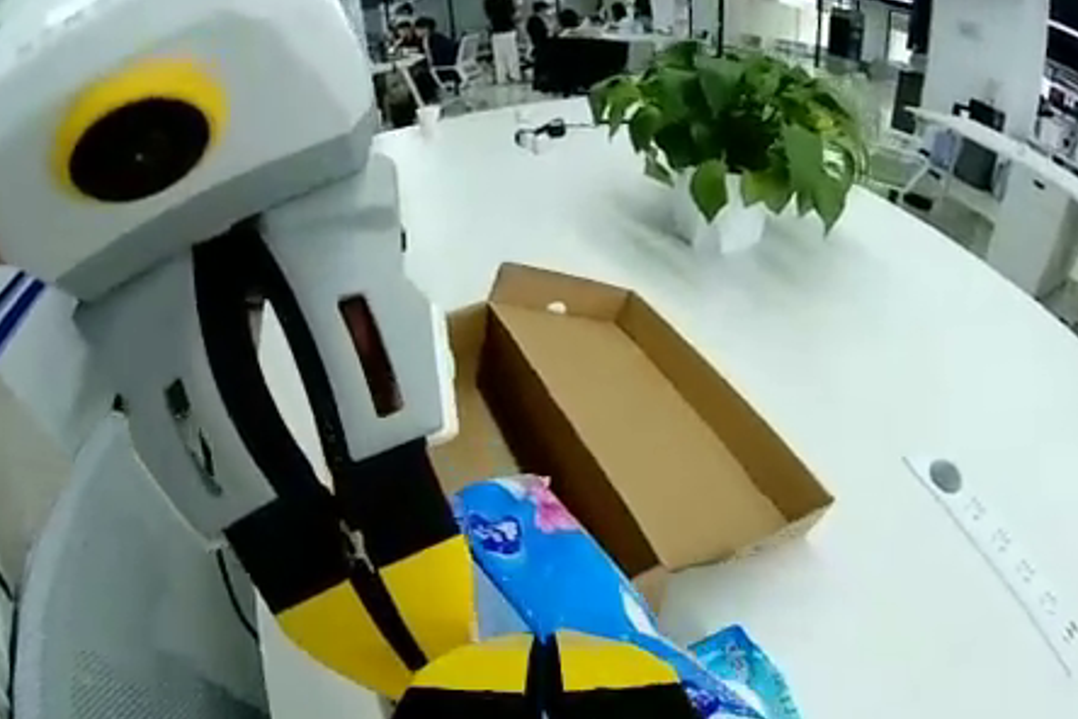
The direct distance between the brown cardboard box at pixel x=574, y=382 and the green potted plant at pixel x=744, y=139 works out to 390 mm.
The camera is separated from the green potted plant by 514 mm.
